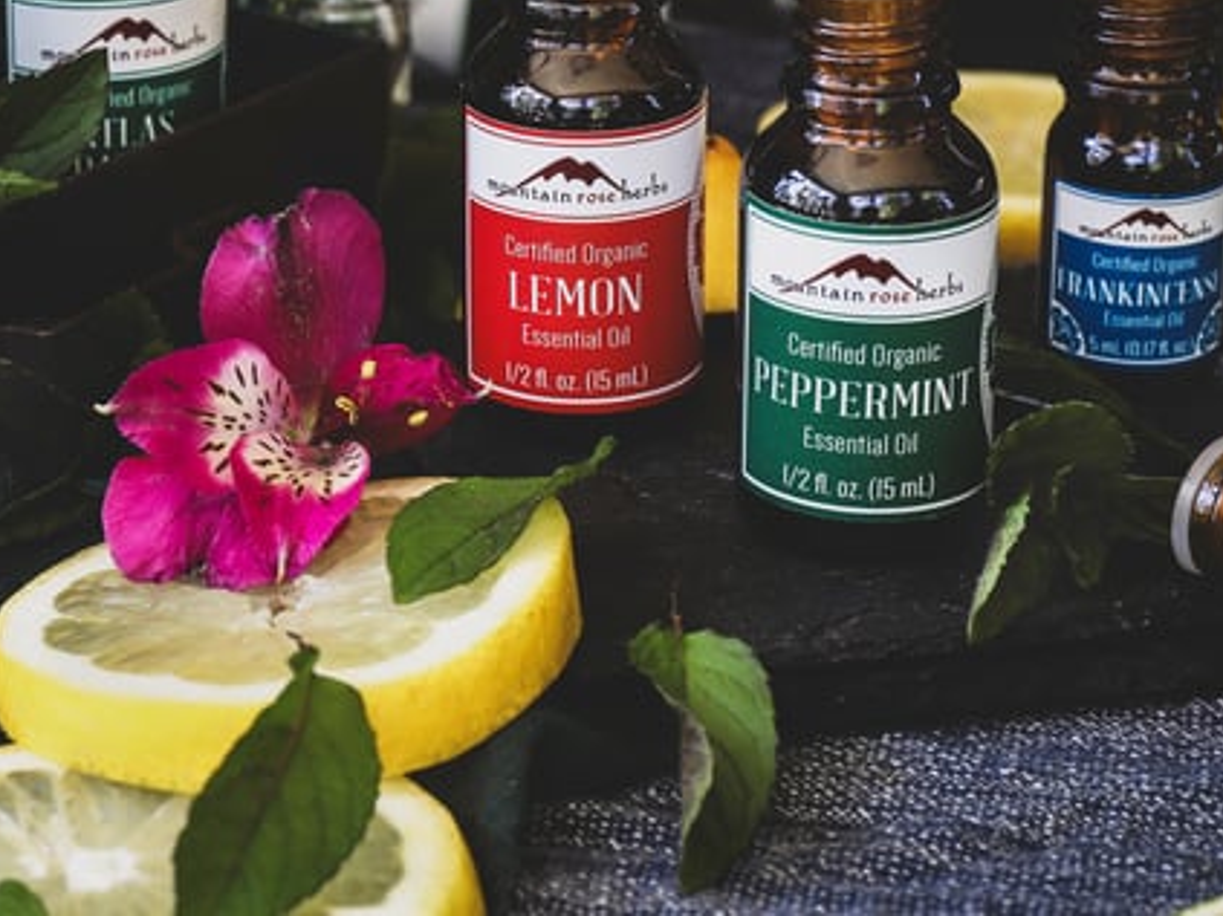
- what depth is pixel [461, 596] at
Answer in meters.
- 0.541 meters.
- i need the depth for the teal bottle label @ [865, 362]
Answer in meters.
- 0.559 meters.
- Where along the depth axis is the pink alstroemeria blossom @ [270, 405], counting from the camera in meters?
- 0.570 meters.
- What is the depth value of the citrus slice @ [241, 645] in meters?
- 0.534 meters.
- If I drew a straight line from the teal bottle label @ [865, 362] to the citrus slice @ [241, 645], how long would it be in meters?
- 0.078 meters.
